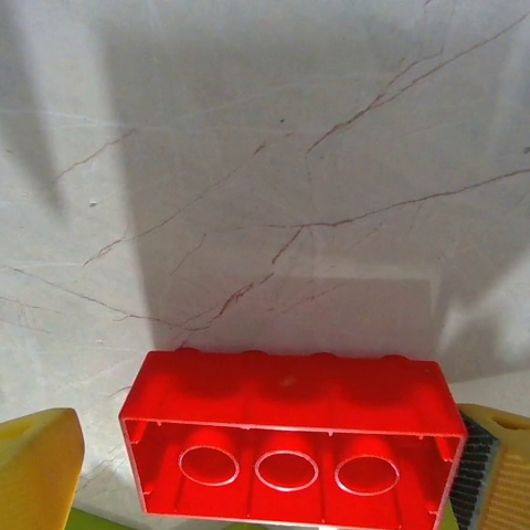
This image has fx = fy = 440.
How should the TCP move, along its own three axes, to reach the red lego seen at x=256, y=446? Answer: Left 1 millimeter, down 0 millimeters, back 4 millimeters.
